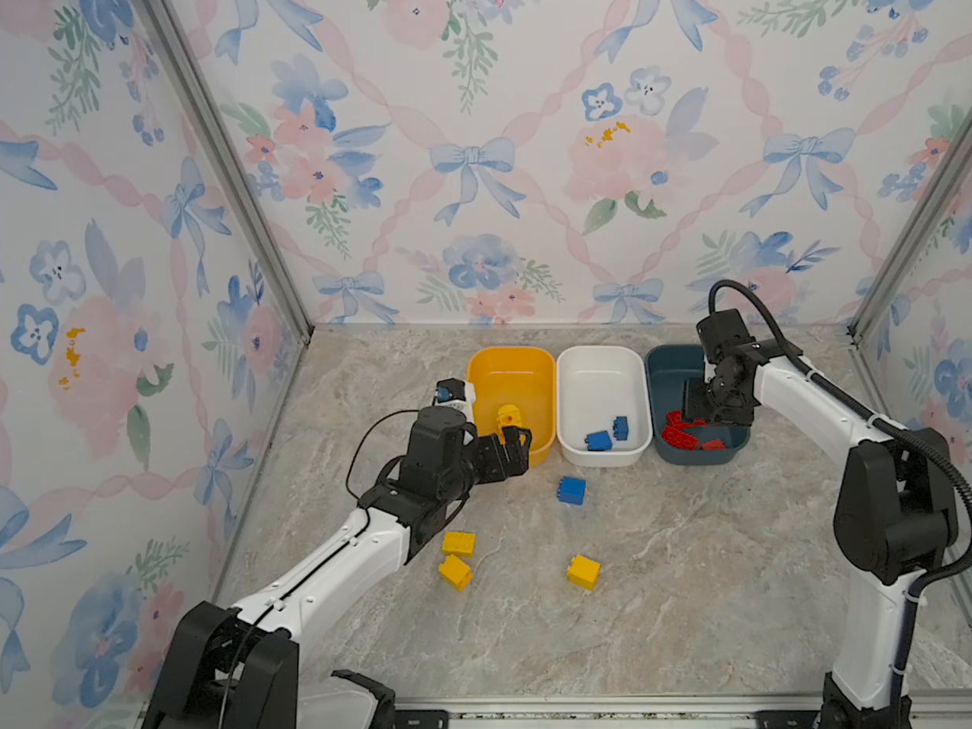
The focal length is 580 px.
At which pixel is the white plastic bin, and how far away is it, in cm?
(603, 394), 112.4 cm
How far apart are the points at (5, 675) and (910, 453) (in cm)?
92.5
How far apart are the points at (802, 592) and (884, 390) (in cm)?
52.3
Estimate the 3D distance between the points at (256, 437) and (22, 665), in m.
0.52
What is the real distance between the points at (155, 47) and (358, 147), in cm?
28.9
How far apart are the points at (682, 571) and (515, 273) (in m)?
0.64
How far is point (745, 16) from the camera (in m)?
0.82
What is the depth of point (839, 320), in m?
1.26
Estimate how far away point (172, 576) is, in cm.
83.0
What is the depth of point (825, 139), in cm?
95.3
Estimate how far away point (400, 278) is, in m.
1.18
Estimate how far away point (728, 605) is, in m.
0.87
